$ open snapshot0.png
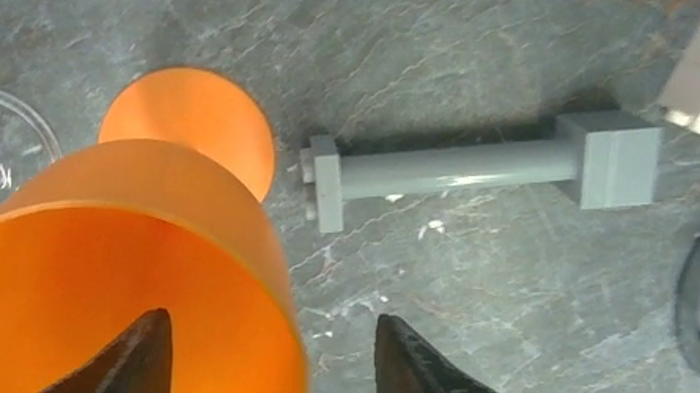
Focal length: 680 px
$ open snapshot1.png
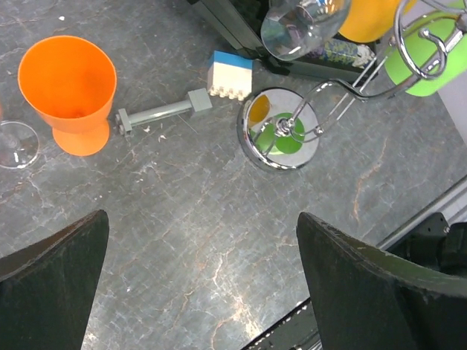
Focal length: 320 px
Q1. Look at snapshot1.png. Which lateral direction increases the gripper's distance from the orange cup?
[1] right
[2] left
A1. 1

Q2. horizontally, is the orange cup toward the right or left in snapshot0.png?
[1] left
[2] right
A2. 1

